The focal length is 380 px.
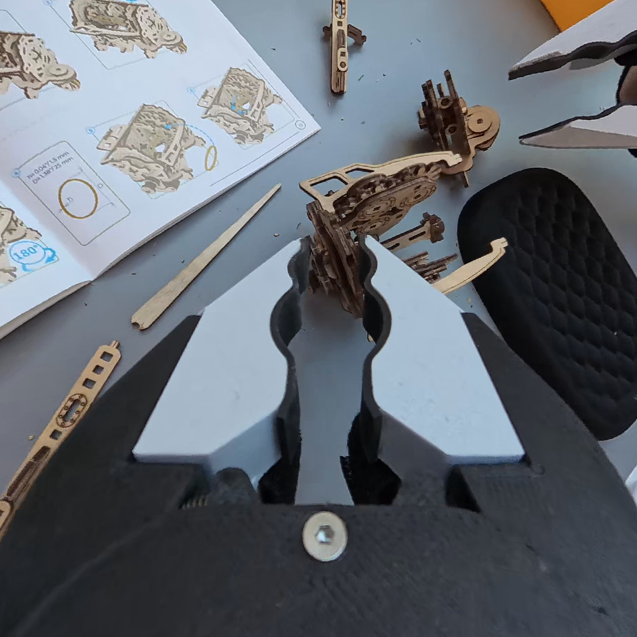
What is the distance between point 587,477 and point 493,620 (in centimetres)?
2.9

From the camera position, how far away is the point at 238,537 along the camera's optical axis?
0.180ft

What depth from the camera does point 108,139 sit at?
0.177 metres

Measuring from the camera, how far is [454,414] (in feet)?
0.235

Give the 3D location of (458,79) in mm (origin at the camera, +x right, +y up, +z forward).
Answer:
(109, 186, 264)

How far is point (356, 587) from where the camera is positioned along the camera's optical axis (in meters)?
0.050

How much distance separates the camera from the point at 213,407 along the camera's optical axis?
7.6 cm

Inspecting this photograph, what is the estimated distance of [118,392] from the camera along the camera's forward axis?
8.0 centimetres

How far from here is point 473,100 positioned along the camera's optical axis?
26.6 cm

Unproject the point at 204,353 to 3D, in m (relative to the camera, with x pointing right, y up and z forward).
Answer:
(-0.025, -0.007, 0.087)

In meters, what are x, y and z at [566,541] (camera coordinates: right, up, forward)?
(0.035, -0.031, 0.055)

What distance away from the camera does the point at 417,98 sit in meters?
0.249

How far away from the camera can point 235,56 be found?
20.9 centimetres
